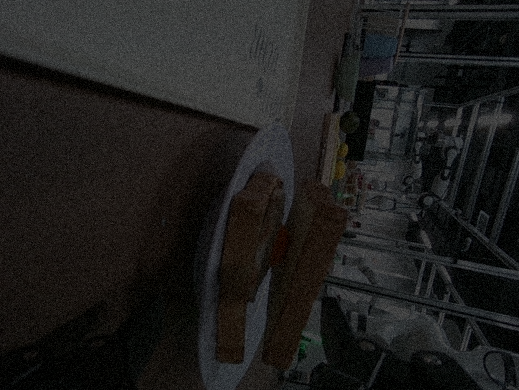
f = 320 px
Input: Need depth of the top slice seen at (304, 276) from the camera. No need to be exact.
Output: 8 in.
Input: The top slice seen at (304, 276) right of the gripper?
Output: Yep.
